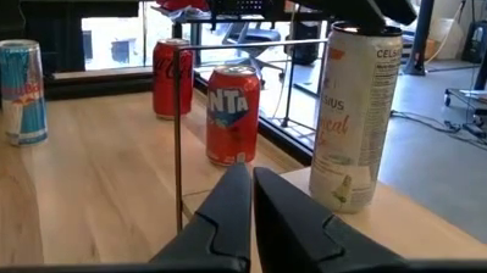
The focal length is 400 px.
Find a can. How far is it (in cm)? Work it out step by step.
Position in the image: (365, 53)
Edges: (319, 112), (387, 122)
Size in pixels = √((387 − 319)² + (122 − 112)²) = 69 px
True size ≈ 5.4 cm
Depth = focal length × true size ÷ size in pixels = 400 × 5.4 ÷ 69 = 31.3 cm
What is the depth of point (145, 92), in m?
0.79
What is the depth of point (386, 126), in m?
0.30
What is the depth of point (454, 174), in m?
2.34
